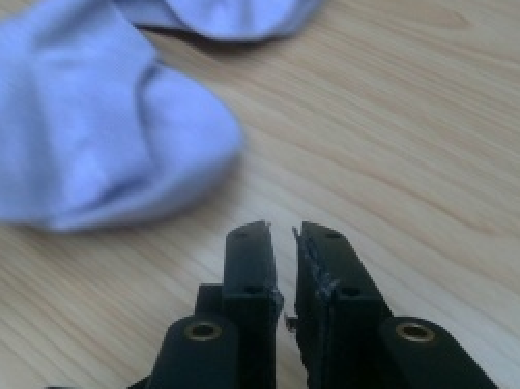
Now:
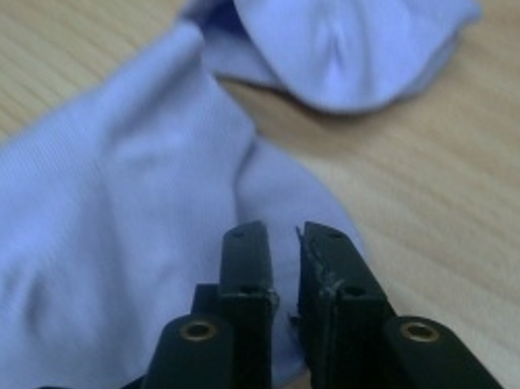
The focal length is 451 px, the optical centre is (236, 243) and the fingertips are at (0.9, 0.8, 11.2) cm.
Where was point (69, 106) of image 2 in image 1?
[1, 21]
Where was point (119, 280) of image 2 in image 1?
[43, 144]
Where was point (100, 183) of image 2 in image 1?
[28, 75]
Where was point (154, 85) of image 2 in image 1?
[72, 11]
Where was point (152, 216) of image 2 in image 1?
[71, 102]
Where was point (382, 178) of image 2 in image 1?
[263, 94]
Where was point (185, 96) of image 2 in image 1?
[97, 23]
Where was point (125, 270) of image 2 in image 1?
[48, 137]
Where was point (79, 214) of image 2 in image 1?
[11, 92]
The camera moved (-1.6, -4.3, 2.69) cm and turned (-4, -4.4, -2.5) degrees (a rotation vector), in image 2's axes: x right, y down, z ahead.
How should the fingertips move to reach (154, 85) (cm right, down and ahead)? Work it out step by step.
Match in image 1: (72, 11)
Lens distortion: small
Without the rotation = (72, 11) rotated by (4, 4.4, 2.5) degrees = (116, -30)
Shift in y = -30 - 85 = -115 px
Pixels from centre = -30 - 243 = -273 px
Depth = (focal length * move down - pixels from centre * move ahead) / shift = (451 * (-4.3) - (-273) * 2.69) / (-115) = (-1939.3 - (-734.37)) / (-115) = -1204.93 / (-115) = 10.5 cm
Right of the camera = (x - centre x) * depth / focal length = (154 - 236) * 10.5 / 451 = -1.9 cm
Down from the camera = (y - centre y) * depth / focal length = (85 - 243) * 10.5 / 451 = -3.7 cm
From the fingertips = (right, down, depth) - fingertips = (-1.9, -3.7, 10.5) - (0.9, 0.8, 11.2) = (-2.8, -4.5, -0.7) cm
Would closing now pinch that exact spot? no
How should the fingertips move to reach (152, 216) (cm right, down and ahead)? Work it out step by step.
Match in image 1: (71, 102)
Lens distortion: small
Without the rotation = (71, 102) rotated by (4, 4.4, 2.5) degrees = (113, 64)
Shift in y = 64 - 216 = -152 px
Pixels from centre = 64 - 243 = -179 px
Depth = (focal length * move down - pixels from centre * move ahead) / shift = (451 * (-4.3) - (-179) * 2.69) / (-152) = (-1939.3 - (-481.51)) / (-152) = -1457.79 / (-152) = 9.6 cm
Right of the camera = (x - centre x) * depth / focal length = (152 - 236) * 9.6 / 451 = -1.8 cm
Down from the camera = (y - centre y) * depth / focal length = (216 - 243) * 9.6 / 451 = -0.6 cm
From the fingertips = (right, down, depth) - fingertips = (-1.8, -0.6, 9.6) - (0.9, 0.8, 11.2) = (-2.7, -1.4, -1.6) cm
Would closing now pinch that exact spot? no
